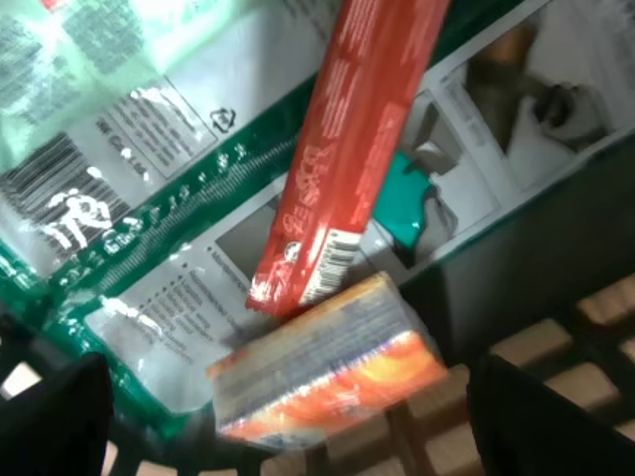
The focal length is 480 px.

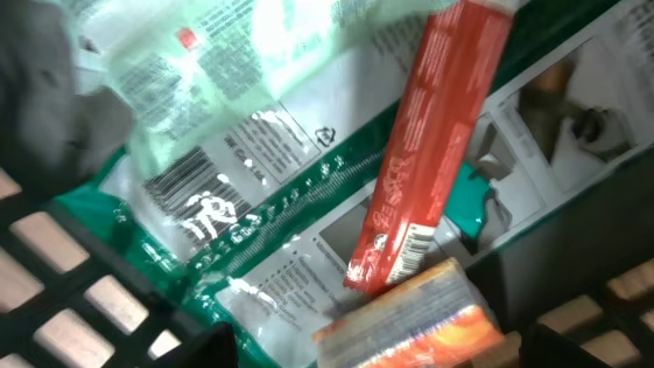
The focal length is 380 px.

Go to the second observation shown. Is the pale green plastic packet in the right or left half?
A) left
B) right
A) left

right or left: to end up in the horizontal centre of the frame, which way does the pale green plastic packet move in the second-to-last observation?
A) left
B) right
B) right

